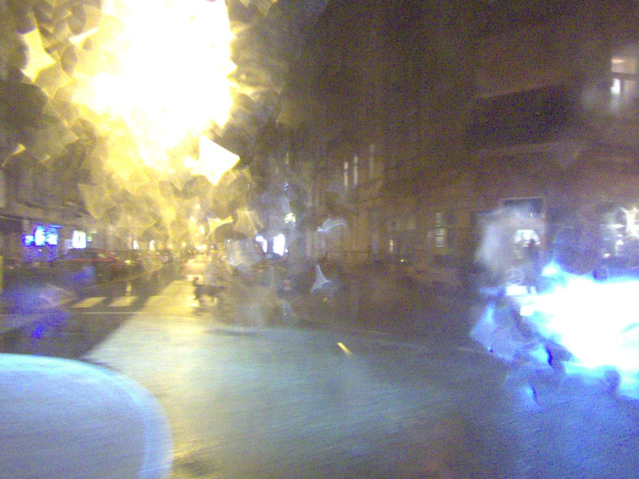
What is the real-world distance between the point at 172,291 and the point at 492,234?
11119mm

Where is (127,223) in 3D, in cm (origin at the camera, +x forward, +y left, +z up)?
(5734, 2623, 209)

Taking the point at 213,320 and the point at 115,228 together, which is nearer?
the point at 213,320

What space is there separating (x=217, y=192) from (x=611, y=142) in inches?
1352

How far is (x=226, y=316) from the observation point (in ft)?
31.5

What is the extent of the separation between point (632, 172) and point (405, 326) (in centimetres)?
1010

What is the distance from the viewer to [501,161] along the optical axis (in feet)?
48.0

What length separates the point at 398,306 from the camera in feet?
36.7

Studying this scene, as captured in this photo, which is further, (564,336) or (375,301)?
(375,301)

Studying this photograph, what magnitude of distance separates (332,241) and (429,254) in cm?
1465

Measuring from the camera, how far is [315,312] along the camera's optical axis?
1073 centimetres

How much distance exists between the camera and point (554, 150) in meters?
13.8

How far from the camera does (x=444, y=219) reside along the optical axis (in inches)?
750

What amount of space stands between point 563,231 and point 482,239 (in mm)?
2226

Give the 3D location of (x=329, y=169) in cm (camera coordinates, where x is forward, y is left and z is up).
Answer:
(3200, -65, 492)

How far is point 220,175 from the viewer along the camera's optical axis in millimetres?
38726

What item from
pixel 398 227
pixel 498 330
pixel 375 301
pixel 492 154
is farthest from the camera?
pixel 398 227

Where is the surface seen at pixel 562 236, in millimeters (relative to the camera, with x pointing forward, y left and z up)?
(13689, -7313, 73)

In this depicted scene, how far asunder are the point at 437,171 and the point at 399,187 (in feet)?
11.9

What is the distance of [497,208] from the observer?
14.9 meters

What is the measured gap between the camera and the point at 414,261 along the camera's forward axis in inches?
732

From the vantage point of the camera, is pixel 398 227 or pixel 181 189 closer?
pixel 398 227

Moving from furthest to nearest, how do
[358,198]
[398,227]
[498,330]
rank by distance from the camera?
[358,198] → [398,227] → [498,330]
